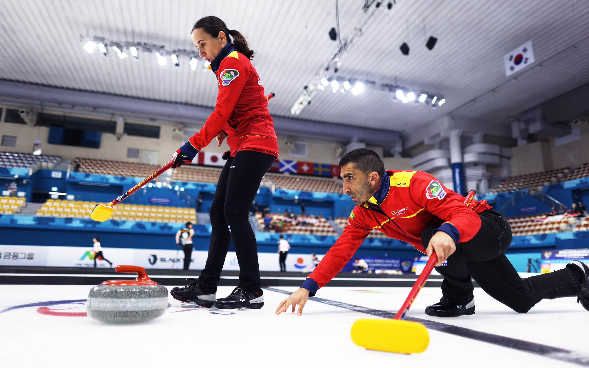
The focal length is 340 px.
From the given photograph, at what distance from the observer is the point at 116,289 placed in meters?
0.98

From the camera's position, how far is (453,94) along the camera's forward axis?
12367mm

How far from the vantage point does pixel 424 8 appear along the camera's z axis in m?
8.05

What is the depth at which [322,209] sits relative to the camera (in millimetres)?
15438

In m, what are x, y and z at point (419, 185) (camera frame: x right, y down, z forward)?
(0.51, 0.01, 1.38)

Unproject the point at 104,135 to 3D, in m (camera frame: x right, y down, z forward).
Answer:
(-8.12, -2.05, 14.49)

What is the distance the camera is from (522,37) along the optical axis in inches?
357

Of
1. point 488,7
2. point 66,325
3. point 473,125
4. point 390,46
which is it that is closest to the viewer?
point 66,325

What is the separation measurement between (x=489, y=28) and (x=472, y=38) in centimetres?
48

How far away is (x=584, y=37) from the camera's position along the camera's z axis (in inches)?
360

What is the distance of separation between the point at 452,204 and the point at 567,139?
642 inches

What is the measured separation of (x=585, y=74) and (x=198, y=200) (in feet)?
46.3

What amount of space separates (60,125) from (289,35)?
36.0 feet

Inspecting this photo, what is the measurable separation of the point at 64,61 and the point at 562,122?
18.5 m

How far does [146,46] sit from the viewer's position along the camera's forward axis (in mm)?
9500

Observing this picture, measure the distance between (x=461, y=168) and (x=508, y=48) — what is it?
18.0ft

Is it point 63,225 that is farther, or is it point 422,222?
point 63,225

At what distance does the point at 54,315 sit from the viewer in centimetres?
119

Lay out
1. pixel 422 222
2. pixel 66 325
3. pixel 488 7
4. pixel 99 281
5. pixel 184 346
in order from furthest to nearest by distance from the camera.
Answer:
1. pixel 488 7
2. pixel 99 281
3. pixel 422 222
4. pixel 66 325
5. pixel 184 346

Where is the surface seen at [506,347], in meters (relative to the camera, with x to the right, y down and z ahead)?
(0.51, 0.40, 0.82)

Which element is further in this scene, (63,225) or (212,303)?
(63,225)

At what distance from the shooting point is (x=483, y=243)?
1.36m
